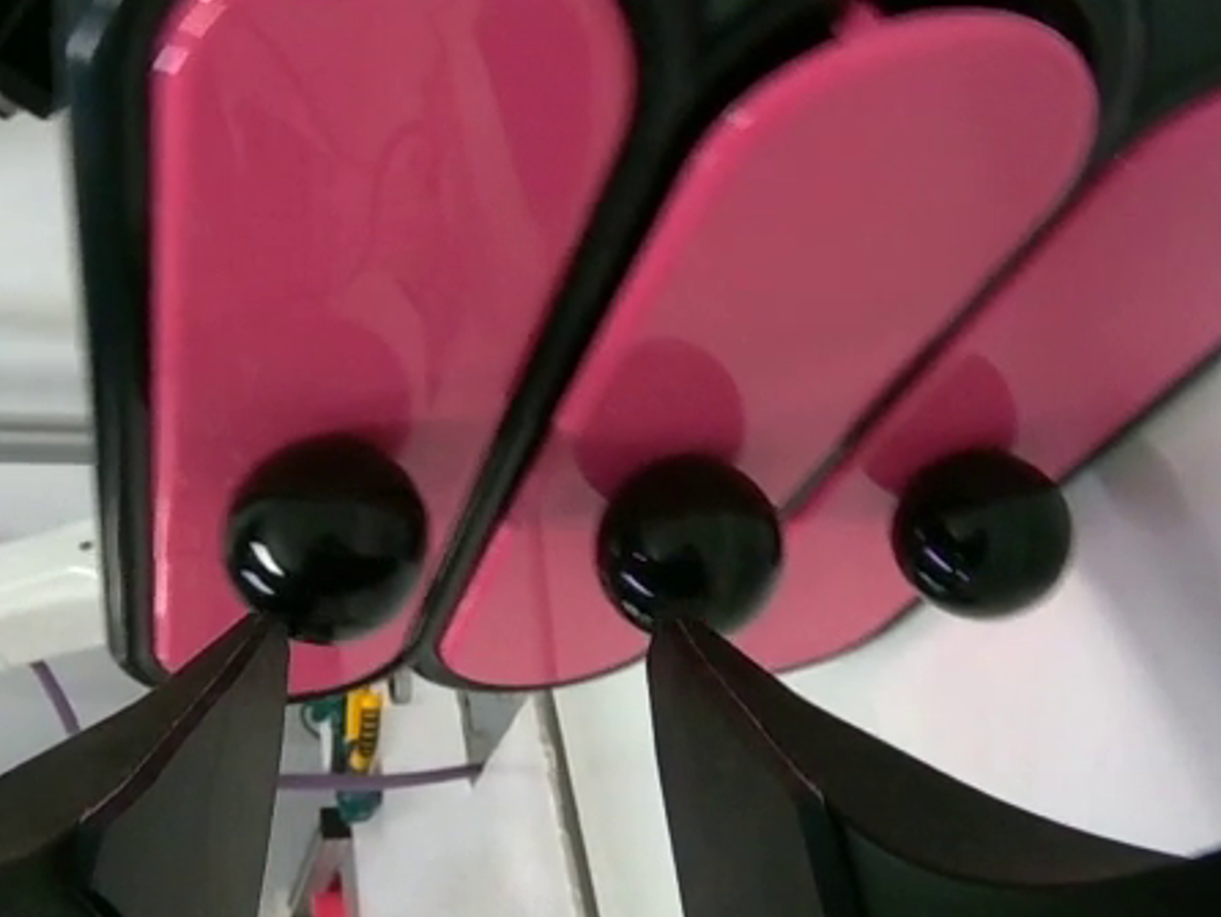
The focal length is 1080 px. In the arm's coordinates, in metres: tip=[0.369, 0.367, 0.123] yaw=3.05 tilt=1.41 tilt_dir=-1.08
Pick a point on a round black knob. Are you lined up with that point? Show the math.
Round black knob: pixel (329, 537)
Going straight down, the gripper lands at: (1203, 621)
Offset right in the image ≈ -0.005 m
Offset up in the image ≈ 0.014 m
Image right, in the arm's axes = (cos(yaw), sin(yaw)) = (cos(3.05), sin(3.05)) = (-0.996, 0.091)
Image up, in the arm's axes = (-sin(yaw), cos(yaw)) = (-0.091, -0.996)
Move = offset right · image right + offset up · image up = -0.005 · (-0.996, 0.091) + 0.014 · (-0.091, -0.996) = (0.004, -0.014) m
Goal = tip + move = (0.369, 0.367) + (0.004, -0.014) = (0.373, 0.353) m
Length of the move = √(0.004² + (-0.014)²) = 0.015 m
Lined up (within 0.02 m)? 0.015 < 0.02, so yes
